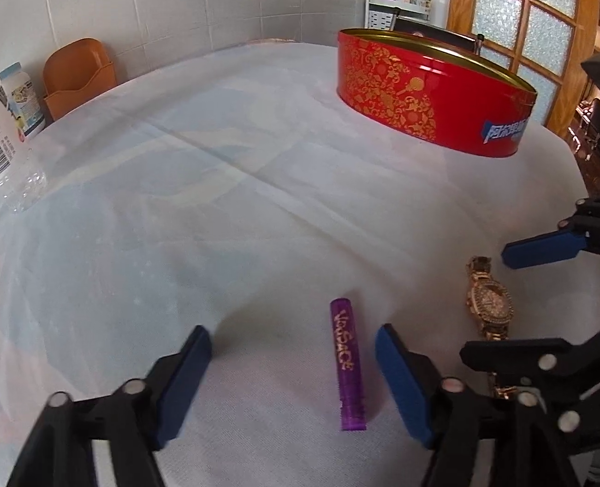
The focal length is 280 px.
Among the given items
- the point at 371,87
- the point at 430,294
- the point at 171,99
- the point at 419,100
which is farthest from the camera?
the point at 171,99

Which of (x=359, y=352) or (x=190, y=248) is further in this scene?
(x=190, y=248)

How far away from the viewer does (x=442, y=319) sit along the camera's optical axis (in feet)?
0.417

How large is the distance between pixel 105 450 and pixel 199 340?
0.077 m

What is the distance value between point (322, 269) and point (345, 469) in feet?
0.322

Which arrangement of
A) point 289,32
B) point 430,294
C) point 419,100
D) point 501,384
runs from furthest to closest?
point 289,32 > point 419,100 > point 430,294 > point 501,384

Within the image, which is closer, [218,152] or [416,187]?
[416,187]

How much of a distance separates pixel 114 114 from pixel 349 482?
480 millimetres

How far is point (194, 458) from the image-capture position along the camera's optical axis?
0.084 m

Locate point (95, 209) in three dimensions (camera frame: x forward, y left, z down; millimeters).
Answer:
(183, 163, -30)

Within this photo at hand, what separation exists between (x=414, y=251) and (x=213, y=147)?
7.30 inches

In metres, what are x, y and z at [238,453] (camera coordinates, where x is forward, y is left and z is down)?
(0.088, 0.024, 0.083)

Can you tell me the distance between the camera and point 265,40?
0.622 meters

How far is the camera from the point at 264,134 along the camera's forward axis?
24.6 centimetres

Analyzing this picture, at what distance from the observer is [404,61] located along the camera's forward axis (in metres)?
0.205

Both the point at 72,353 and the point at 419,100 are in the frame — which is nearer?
the point at 72,353

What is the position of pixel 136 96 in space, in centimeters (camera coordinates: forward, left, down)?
(36.2, 26.4, -24.5)

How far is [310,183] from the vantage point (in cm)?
19.6

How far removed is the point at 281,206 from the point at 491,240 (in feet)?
0.482

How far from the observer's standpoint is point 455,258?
0.153m

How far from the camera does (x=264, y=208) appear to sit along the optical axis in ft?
0.584

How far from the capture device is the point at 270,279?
0.143 meters

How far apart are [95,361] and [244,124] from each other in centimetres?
24.0
